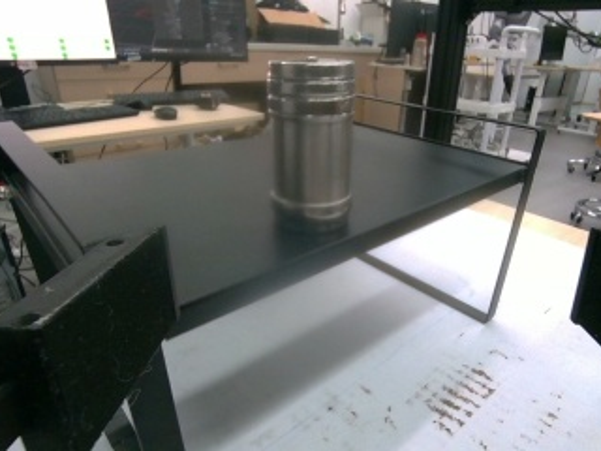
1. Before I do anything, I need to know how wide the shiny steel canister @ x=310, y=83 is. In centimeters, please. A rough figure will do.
3 cm.
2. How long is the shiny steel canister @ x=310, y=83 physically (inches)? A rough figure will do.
3 in.
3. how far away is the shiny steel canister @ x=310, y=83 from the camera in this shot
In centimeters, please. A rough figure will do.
17 cm.
